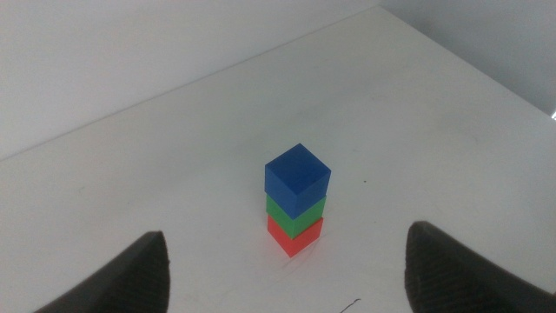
The span of the blue cube seen at (296, 172) from edge to edge is seven centimetres.
As far as I can tell, the blue cube seen at (296, 172) is forty-one centimetres from the camera.
